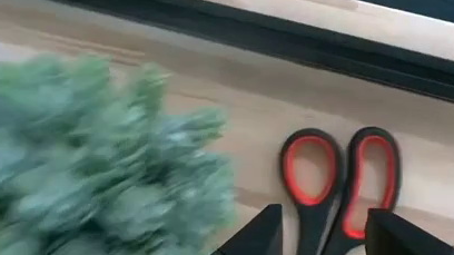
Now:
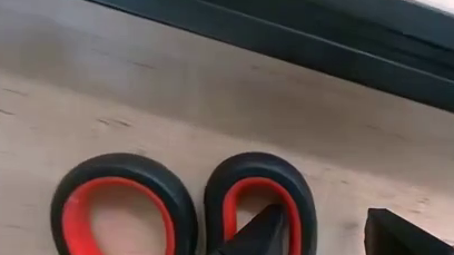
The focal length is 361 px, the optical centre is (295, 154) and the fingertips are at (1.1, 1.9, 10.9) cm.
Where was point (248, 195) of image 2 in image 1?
[370, 145]
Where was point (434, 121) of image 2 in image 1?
out of view
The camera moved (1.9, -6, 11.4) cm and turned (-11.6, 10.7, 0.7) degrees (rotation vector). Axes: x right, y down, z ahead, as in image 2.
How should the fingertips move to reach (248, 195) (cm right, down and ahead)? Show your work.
In image 1: (370, 145)
Lens distortion: small
Without the rotation = (370, 145) rotated by (11.6, -10.7, -0.7) degrees = (302, 71)
Disparity in y = 71 - 195 = -124 px
Pixels from centre = 71 - 154 = -83 px
Depth = (focal length * move down - pixels from centre * move ahead) / disparity = (361 * (-6) - (-83) * 11.4) / (-124) = (-2166 - (-946.2)) / (-124) = -1219.8 / (-124) = 9.8 cm
Right of the camera = (x - centre x) * depth / focal length = (248 - 295) * 9.8 / 361 = -1.3 cm
Down from the camera = (y - centre y) * depth / focal length = (195 - 154) * 9.8 / 361 = 1.1 cm
Offset = (right, down, depth) - fingertips = (-1.3, 1.1, 9.8) - (1.1, 1.9, 10.9) = (-2.4, -0.8, -1.1) cm
Is that point where the fingertips would close? maybe
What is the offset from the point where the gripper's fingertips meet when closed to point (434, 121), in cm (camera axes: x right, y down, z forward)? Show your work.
In image 1: out of view, so can't triangulate
Estimated depth ~ 9.2 cm
Right of the camera = (x - centre x) * depth / focal length = (434 - 295) * 9.2 / 361 = 3.5 cm
Down from the camera = (y - centre y) * depth / focal length = (121 - 154) * 9.2 / 361 = -0.8 cm
Offset = (right, down, depth) - fingertips = (3.5, -0.8, 9.2) - (1.1, 1.9, 10.9) = (2.4, -2.7, -1.7) cm
Is that point where the fingertips would close? no
